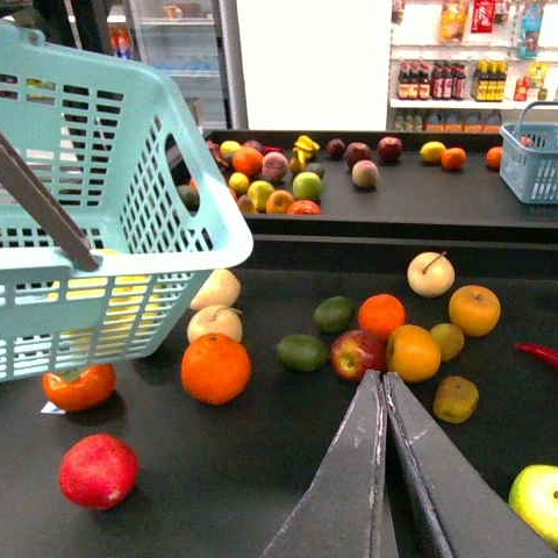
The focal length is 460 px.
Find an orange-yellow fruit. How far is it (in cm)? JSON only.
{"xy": [412, 352], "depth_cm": 68.0}
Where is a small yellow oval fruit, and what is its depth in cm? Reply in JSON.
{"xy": [446, 340], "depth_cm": 73.9}
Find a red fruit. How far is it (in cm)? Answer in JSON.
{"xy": [99, 471], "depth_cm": 49.9}
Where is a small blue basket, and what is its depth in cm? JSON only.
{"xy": [545, 152], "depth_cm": 132.2}
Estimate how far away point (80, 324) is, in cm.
38.3
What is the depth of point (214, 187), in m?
0.408
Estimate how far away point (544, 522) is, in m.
0.468
